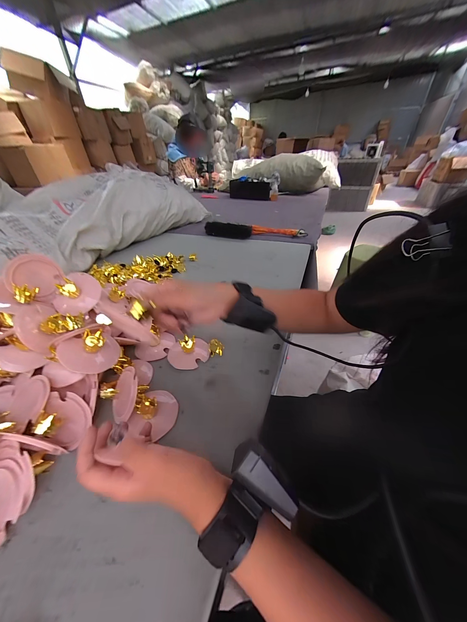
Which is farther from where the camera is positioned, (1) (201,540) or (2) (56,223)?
(2) (56,223)

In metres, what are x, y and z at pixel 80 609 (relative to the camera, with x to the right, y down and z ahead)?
(-0.129, 0.252, 0.186)

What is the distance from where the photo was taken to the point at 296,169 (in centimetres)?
158.7

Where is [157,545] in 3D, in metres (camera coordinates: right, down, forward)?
(-0.075, 0.232, 0.217)

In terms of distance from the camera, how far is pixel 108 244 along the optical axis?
724 millimetres

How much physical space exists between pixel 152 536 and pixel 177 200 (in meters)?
1.05

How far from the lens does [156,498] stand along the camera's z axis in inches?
7.49

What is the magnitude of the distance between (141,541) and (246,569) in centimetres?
10.7

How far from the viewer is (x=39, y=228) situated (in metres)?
0.73

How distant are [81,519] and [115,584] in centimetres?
7.1

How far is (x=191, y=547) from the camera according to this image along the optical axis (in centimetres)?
21.4

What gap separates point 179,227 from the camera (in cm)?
104.4

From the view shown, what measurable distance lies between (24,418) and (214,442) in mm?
240

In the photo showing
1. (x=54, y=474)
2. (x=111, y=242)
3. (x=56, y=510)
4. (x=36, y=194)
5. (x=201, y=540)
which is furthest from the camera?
(x=36, y=194)

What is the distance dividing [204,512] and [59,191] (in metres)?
1.10

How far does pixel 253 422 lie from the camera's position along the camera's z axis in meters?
0.32

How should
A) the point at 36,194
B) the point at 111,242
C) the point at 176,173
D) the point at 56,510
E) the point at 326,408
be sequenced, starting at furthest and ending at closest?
the point at 176,173
the point at 36,194
the point at 111,242
the point at 326,408
the point at 56,510

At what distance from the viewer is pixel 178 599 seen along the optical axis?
0.620 ft

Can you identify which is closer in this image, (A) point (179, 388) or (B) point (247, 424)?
(B) point (247, 424)

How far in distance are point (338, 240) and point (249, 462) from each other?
112.60 inches

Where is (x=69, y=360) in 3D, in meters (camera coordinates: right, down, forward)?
(-0.220, 0.067, 0.296)

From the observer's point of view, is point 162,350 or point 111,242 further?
point 111,242

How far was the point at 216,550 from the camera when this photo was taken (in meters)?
0.18
